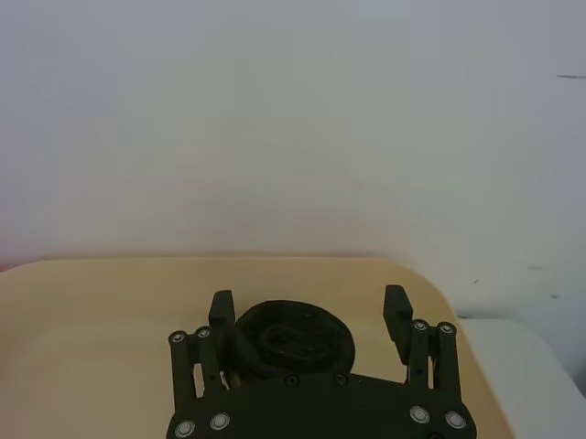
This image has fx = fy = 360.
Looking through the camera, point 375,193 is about 27.0 centimetres away.
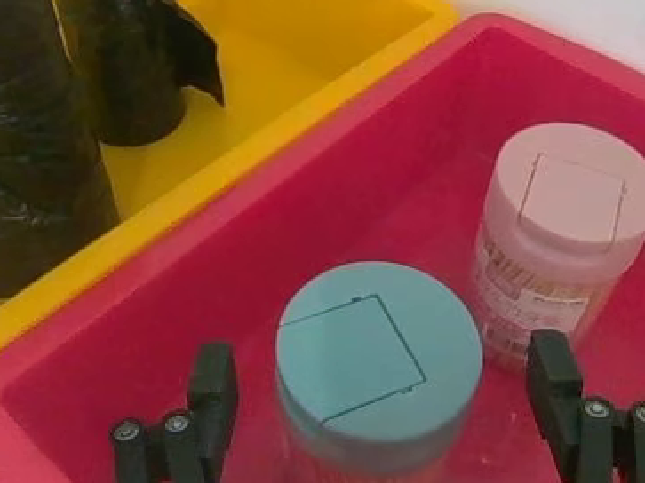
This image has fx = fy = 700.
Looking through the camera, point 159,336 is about 21.1 centimetres away.
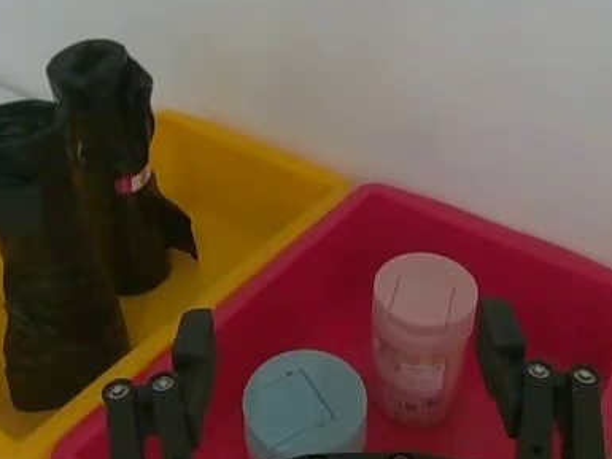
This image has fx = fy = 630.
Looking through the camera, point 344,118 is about 40.0 centimetres away.
